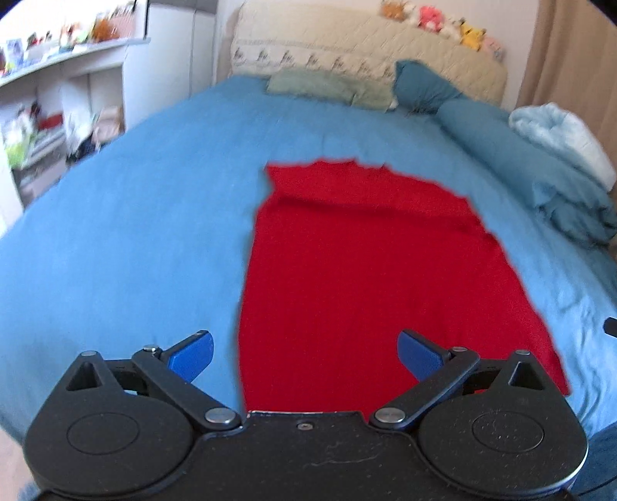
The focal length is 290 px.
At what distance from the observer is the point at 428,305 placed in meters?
0.330

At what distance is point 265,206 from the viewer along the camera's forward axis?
0.430m

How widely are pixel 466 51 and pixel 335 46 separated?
87.0cm

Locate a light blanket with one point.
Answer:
[559,135]

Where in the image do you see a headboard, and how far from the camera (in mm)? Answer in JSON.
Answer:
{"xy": [366, 50], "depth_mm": 1319}

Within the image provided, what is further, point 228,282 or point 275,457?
point 228,282

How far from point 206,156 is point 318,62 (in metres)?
1.327

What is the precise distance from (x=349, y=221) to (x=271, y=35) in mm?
1611

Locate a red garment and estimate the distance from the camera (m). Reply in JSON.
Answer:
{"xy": [366, 270], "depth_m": 0.362}

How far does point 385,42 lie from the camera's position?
127.7 cm

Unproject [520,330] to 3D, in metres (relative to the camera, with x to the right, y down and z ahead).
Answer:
(0.311, 0.091, 0.317)

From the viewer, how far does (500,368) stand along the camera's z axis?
0.078 metres

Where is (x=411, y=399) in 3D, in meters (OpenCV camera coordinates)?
(0.028, 0.035, 0.066)

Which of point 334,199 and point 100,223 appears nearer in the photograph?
point 100,223

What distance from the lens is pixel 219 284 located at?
12.33 inches

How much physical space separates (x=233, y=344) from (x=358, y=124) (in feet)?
2.994

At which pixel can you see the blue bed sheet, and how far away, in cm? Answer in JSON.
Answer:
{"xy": [135, 231], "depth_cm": 35.2}

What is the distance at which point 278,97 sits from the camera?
110.3 centimetres

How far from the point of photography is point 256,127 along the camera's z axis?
2.399ft

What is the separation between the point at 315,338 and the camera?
278mm

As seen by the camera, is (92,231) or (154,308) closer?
(154,308)
